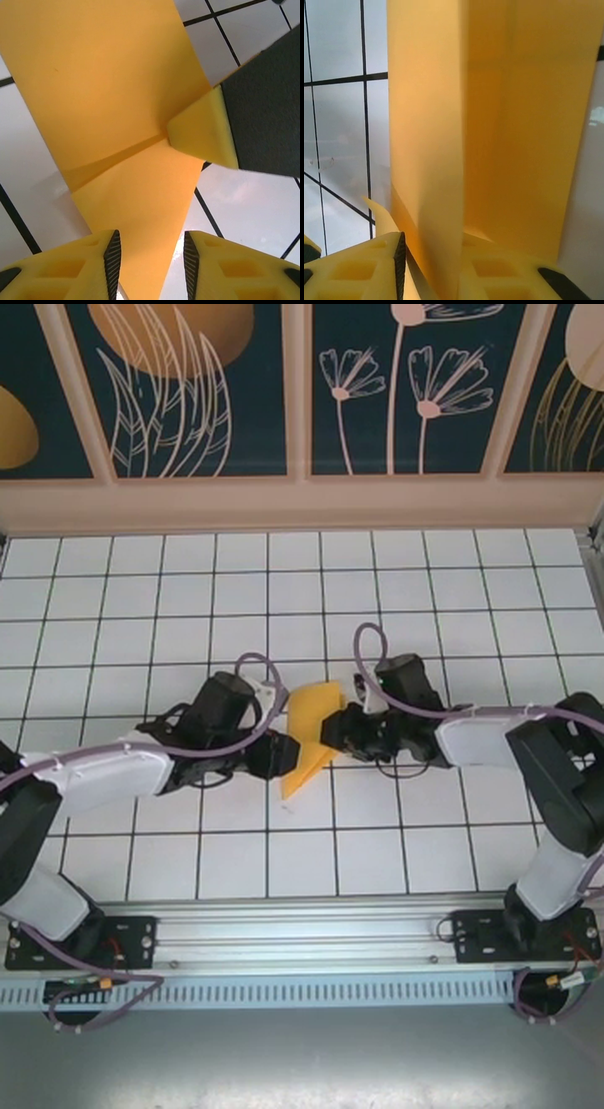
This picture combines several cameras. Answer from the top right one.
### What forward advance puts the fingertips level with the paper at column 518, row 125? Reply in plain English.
In the pointing direction, the distance still to close between the jaws and the paper at column 518, row 125 is 14 mm.

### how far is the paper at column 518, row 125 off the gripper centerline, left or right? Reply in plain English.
To be in line with the paper at column 518, row 125, the fingertips should slide 33 mm right.

